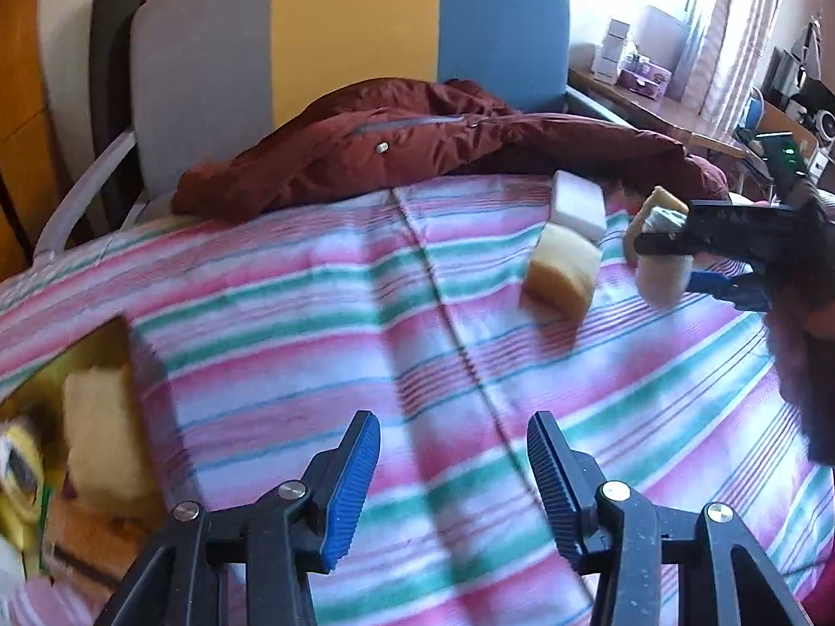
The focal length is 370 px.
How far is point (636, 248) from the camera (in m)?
0.246
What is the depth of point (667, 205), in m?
0.302
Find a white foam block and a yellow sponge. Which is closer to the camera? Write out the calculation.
White foam block: at (576, 197), depth ≈ 35.4 cm
Yellow sponge: at (566, 262), depth ≈ 25.9 cm
Comparison: 25.9 < 35.4
Answer: yellow sponge
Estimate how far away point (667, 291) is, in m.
0.245
